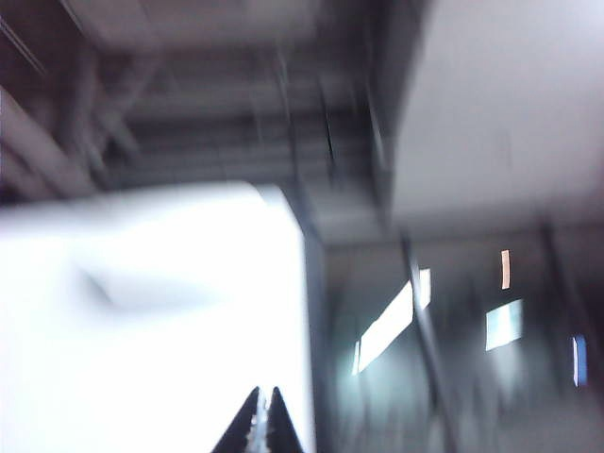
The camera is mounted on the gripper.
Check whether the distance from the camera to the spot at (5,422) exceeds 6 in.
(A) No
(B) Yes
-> (B) Yes
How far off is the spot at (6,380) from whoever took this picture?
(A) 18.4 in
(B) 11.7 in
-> (B) 11.7 in
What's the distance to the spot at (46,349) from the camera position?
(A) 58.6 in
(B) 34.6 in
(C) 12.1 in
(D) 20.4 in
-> (C) 12.1 in
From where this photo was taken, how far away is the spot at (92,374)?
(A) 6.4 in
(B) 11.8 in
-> (B) 11.8 in
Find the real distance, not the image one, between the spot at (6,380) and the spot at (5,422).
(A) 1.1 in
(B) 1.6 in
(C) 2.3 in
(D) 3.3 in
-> (A) 1.1 in
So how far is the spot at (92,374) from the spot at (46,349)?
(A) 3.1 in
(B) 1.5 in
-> (B) 1.5 in
